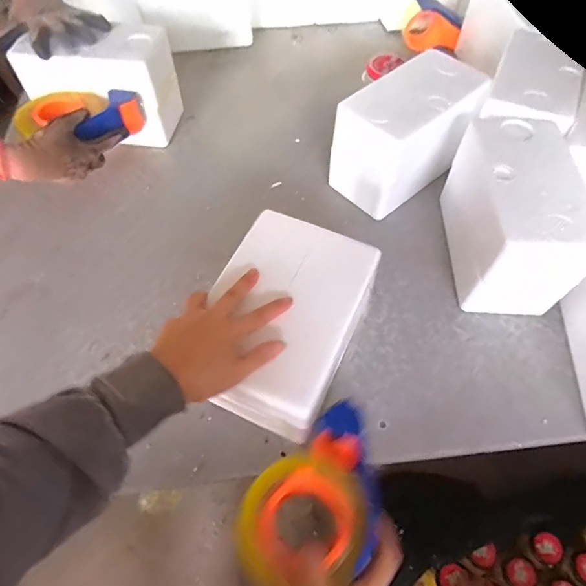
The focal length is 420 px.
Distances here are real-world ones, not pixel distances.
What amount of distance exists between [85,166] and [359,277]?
452 mm

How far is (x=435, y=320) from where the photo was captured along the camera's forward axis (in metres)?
0.58

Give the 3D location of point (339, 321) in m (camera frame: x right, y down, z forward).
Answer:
(0.049, 0.030, 0.445)

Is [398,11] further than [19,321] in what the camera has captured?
Yes

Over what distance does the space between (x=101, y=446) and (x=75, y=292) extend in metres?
0.37

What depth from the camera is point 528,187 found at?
50.2 centimetres

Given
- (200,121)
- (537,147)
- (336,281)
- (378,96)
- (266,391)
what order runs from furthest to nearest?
(200,121) > (378,96) > (537,147) > (336,281) > (266,391)

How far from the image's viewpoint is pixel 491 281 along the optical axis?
51.5cm

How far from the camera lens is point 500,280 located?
51.1 centimetres

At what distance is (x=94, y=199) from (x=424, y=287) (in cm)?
53.4

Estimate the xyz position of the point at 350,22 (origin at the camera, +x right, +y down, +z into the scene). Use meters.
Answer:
(0.133, -0.626, 0.983)

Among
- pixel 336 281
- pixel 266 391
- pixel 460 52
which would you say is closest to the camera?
pixel 266 391

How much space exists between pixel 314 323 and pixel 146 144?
49.9cm

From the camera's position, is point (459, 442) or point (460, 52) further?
point (460, 52)

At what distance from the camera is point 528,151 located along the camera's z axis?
1.763 ft

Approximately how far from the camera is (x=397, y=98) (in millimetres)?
606

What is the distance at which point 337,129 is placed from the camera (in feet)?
2.02

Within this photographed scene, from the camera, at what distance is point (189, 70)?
0.90 metres

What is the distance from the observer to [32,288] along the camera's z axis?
61.0 centimetres

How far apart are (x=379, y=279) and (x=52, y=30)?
0.63 metres

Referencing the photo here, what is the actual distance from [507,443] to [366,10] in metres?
0.95

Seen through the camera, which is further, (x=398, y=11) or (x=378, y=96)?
(x=398, y=11)

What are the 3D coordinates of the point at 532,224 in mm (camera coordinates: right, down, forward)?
(266, -76, 470)
